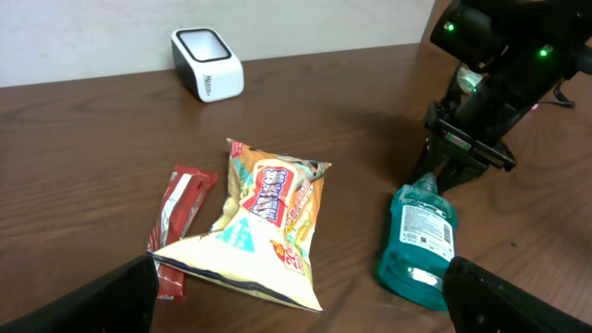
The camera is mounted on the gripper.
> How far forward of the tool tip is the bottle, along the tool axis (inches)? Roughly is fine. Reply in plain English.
Roughly 5 in.
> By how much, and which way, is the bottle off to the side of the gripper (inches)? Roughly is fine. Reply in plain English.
Approximately 4 in right.
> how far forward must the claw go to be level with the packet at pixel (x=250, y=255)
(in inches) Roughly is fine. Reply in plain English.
5 in in the pointing direction.
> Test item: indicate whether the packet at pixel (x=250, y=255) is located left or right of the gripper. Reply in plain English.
Looks like left.
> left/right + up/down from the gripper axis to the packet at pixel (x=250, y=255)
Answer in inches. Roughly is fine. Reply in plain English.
It's 1 in left and 4 in down in the gripper's frame.
